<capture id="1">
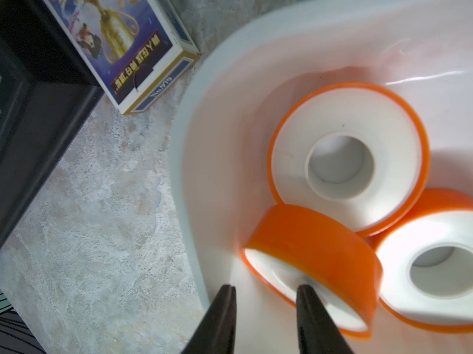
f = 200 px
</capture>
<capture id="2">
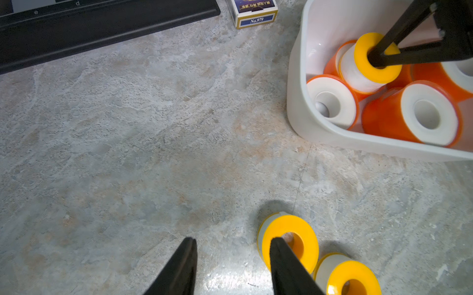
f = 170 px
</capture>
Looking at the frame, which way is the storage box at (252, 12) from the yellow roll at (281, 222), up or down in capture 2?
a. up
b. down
a.
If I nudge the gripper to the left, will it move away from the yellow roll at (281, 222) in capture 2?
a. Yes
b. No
a.
